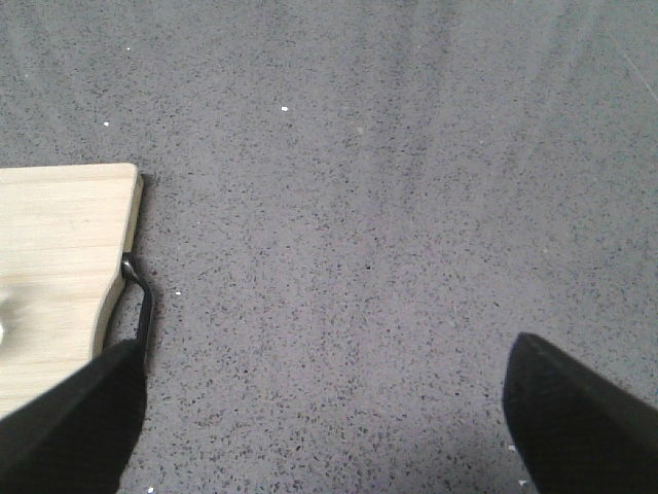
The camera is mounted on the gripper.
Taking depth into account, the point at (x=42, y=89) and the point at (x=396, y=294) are 37.2 centimeters apart.
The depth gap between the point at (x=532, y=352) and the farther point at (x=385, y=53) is 40.3 centimeters.
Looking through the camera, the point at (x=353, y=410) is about 29.6 centimeters away.
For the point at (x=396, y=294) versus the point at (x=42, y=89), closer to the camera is the point at (x=396, y=294).
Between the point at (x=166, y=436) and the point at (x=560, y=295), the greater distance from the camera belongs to the point at (x=560, y=295).
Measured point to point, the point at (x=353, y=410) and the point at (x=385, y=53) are 35.9 centimeters apart.
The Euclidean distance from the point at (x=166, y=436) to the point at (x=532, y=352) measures 24.1 centimeters.
